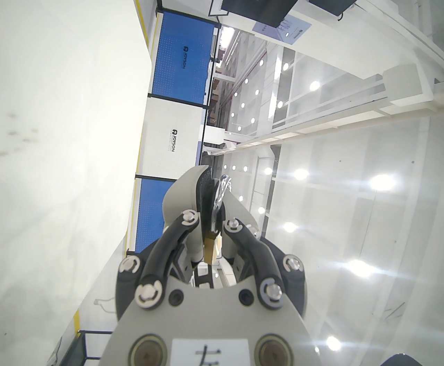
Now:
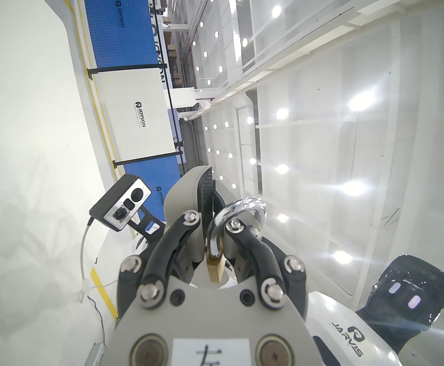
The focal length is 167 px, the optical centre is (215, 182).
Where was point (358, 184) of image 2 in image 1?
[366, 264]
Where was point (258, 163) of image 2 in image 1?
[266, 213]
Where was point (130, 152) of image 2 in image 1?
[151, 169]
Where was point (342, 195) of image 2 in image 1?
[348, 272]
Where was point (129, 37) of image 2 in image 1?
[185, 77]
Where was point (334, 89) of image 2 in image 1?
[355, 164]
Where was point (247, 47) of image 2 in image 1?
[281, 108]
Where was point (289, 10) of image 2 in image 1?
[326, 87]
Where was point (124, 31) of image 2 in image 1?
[182, 71]
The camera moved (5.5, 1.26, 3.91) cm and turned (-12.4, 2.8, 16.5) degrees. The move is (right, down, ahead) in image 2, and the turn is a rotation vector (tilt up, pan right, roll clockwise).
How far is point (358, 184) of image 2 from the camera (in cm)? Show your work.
Match in image 1: (366, 264)
Lens distortion: too large to triangulate
Estimated depth ≈ 408.3 cm
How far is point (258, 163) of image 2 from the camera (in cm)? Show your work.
Match in image 1: (266, 213)
Lens distortion: small
With the camera's turn undone = (266, 213) rotated by (12.4, -2.8, -16.5) degrees = (258, 163)
Disparity in x = 258 − 258 = 0 px, too small to triangulate
Estimated depth ≈ 652.3 cm
